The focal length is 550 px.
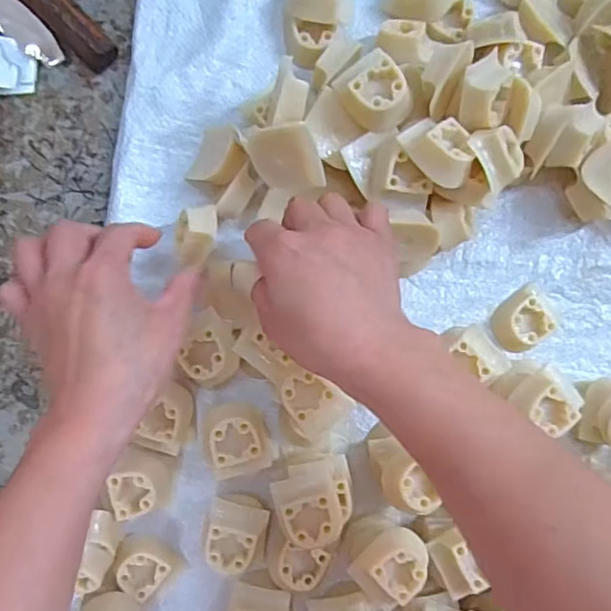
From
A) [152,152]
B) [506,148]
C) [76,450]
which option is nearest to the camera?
[76,450]

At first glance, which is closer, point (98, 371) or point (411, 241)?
point (98, 371)

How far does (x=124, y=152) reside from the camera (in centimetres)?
37.1

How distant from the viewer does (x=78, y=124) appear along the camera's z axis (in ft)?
1.259

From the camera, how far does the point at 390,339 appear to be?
25.8cm

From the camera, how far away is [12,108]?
0.380 meters

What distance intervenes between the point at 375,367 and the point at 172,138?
231 mm

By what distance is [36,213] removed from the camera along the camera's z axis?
0.382 metres

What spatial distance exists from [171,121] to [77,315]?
0.171 metres

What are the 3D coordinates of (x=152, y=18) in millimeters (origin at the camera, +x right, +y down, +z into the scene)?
(-105, -197, 380)

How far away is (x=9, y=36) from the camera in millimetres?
371

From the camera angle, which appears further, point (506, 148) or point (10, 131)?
point (10, 131)

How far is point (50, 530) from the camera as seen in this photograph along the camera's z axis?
236 millimetres

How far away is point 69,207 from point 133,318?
0.497ft

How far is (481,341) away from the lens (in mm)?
374

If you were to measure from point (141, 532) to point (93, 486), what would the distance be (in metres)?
0.148

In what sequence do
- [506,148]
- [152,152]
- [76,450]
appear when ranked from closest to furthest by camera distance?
1. [76,450]
2. [506,148]
3. [152,152]

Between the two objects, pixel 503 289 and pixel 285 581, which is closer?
pixel 285 581

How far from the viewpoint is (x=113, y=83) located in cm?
38.5

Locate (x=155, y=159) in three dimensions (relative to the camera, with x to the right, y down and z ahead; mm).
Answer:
(-103, -100, 379)

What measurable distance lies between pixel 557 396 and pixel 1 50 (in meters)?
0.421

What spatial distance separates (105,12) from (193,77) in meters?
0.081

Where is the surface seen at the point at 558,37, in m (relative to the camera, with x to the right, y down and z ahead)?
(0.170, -0.180, 0.380)
